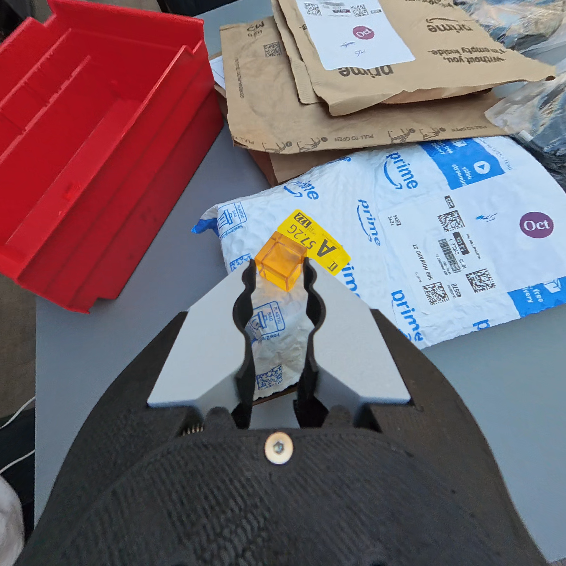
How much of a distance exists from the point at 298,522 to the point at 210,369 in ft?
0.137

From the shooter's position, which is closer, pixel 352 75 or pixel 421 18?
pixel 352 75

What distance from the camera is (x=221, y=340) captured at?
0.081m

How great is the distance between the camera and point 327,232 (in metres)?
0.179

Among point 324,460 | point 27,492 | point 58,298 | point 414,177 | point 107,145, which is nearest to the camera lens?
point 324,460

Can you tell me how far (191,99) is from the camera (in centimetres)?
25.0

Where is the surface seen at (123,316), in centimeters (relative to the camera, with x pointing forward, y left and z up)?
(25.9, 17.4, -3.6)

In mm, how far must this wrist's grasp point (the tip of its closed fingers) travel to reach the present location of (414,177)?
173

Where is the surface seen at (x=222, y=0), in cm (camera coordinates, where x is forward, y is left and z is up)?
(49.5, 12.7, 58.9)

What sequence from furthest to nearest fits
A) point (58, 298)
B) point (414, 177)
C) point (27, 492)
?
point (27, 492) → point (414, 177) → point (58, 298)

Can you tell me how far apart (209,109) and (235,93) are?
6.3cm

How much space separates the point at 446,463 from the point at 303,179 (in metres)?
0.215

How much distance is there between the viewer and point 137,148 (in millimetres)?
213

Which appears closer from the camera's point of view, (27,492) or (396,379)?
(396,379)

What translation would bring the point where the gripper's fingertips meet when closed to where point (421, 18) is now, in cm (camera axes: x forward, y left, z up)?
(12.4, -16.3, 29.6)

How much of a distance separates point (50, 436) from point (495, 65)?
1.972ft

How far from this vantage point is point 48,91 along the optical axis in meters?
0.293

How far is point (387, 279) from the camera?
0.204 m

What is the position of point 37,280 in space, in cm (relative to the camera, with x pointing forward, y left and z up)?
(17.9, 18.5, 0.2)

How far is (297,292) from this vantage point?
159 millimetres

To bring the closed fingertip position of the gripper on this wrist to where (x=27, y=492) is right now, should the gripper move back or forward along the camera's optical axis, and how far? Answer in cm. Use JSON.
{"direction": "forward", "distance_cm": 10.6}

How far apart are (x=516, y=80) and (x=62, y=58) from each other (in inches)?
19.96

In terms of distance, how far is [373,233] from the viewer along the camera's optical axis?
0.213 m

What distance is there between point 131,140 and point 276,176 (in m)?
0.132

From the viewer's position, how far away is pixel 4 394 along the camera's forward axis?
1.170 meters

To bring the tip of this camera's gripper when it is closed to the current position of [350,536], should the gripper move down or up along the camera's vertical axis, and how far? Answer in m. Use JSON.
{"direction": "down", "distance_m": 0.055}

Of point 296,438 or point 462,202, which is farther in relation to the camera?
point 462,202
